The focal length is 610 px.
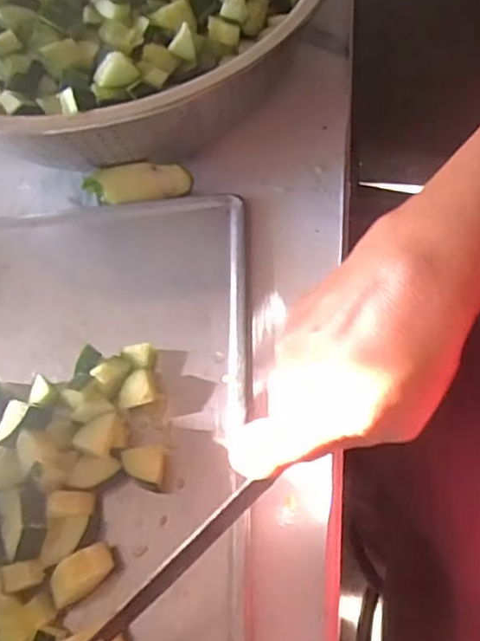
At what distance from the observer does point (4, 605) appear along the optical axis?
338 mm

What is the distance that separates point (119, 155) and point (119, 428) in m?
0.188

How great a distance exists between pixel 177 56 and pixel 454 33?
125.7 cm

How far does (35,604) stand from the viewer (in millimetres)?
342

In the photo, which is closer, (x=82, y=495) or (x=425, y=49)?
(x=82, y=495)

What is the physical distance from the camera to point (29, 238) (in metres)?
0.471

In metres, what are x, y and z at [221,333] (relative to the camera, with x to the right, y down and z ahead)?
(-0.009, 0.006, 0.399)

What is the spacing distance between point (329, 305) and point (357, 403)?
43 mm

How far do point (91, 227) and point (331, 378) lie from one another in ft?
0.899

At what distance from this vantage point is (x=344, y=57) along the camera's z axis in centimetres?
51.0

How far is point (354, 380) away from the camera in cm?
24.5

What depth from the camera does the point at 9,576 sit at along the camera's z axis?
34.0 cm

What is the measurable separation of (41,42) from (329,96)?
219 mm

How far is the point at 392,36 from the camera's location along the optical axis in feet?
4.362

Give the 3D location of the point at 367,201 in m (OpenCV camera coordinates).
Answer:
(0.271, -0.255, 1.237)

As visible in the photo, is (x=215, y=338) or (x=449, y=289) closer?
(x=449, y=289)

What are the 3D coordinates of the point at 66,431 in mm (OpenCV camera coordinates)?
(-95, 60, 377)

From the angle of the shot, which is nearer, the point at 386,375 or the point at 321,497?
the point at 386,375

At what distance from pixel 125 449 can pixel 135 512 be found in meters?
0.035

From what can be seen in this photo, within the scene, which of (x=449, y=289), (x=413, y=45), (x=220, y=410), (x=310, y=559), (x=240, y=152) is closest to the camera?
(x=449, y=289)

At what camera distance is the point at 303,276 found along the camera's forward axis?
41.0 centimetres

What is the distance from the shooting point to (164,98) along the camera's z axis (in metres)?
0.367

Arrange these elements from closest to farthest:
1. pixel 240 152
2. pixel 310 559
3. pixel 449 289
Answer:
pixel 449 289 < pixel 310 559 < pixel 240 152
